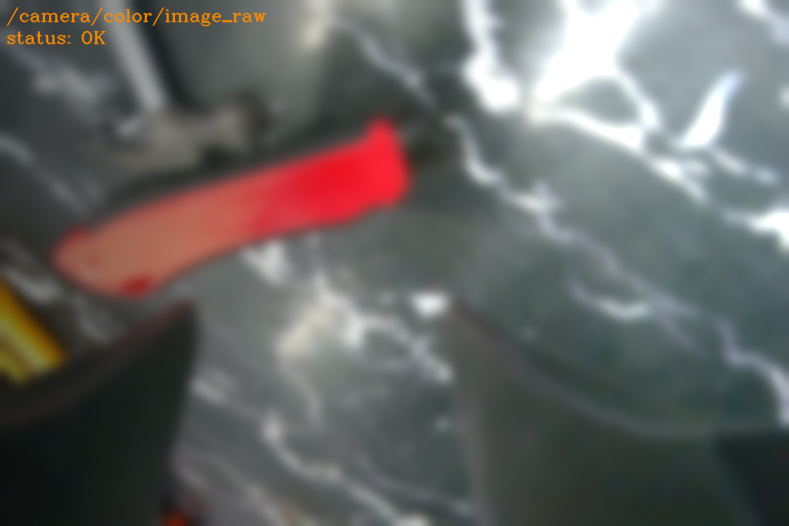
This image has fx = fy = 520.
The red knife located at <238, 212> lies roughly 4.8 centimeters from the fingertips.
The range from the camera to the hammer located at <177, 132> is 17.6 centimeters.
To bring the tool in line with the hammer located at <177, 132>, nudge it left.
